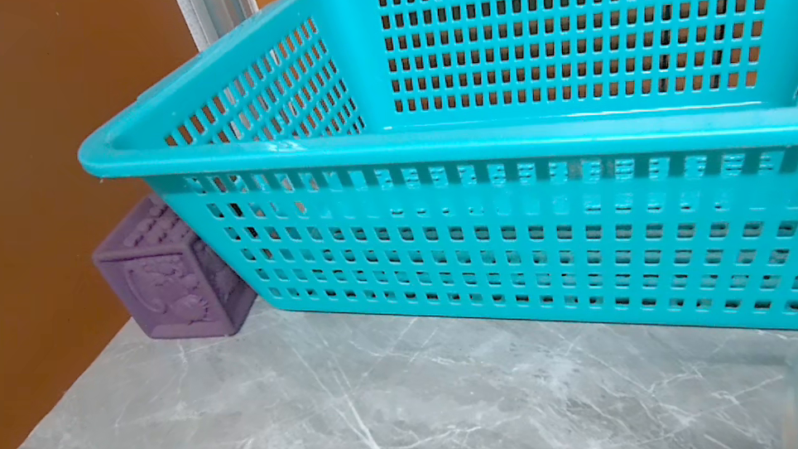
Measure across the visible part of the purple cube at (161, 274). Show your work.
Real size ≈ 7.6 cm
Endpoints: (116, 229), (224, 335)
Apparent size = √((224 − 116)² + (335 − 229)²) = 151 px
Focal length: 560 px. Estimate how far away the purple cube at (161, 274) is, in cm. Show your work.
Distance = focal length × real size ÷ apparent size = 560 × 7.6 ÷ 151 = 28.2 cm
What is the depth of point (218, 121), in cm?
30.4
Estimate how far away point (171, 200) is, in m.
0.244
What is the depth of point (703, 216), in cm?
19.4
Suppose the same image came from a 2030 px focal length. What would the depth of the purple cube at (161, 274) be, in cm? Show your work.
Distance = focal length × real size ÷ apparent size = 2030 × 7.6 ÷ 151 = 102.2 cm
